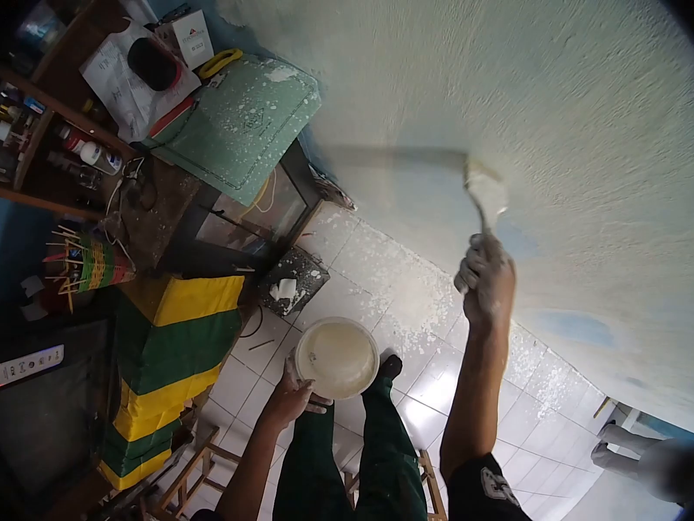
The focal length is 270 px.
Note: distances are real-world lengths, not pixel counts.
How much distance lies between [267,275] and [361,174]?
1.531 feet

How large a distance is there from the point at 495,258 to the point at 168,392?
0.796 m

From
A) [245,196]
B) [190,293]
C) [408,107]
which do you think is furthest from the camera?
[190,293]

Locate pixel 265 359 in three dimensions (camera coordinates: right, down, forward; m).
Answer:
(-0.358, 0.428, 1.069)

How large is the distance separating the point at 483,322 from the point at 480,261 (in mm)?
68

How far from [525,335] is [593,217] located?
41.47 inches

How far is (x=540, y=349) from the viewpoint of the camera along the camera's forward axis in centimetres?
103.3

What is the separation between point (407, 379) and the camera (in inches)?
41.61

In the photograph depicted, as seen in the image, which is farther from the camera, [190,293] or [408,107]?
[190,293]

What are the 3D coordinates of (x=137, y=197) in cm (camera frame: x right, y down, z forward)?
(-34.9, -10.9, 33.5)

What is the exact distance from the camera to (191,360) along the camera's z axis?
0.591 m

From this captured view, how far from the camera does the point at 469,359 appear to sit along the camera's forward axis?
0.288 meters

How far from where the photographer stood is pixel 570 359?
98.7 cm

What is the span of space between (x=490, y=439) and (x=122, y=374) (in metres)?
0.726

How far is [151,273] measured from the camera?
1.110 feet

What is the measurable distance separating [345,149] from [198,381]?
30.57 inches

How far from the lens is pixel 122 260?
350 millimetres

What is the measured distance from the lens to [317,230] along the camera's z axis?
1.104 m

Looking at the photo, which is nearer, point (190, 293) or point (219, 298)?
point (190, 293)

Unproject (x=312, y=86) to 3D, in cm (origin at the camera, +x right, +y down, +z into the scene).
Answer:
(-5.5, -28.1, 36.2)

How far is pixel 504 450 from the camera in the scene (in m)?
1.009

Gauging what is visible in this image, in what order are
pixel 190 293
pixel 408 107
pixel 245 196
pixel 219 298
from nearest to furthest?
pixel 408 107, pixel 245 196, pixel 190 293, pixel 219 298
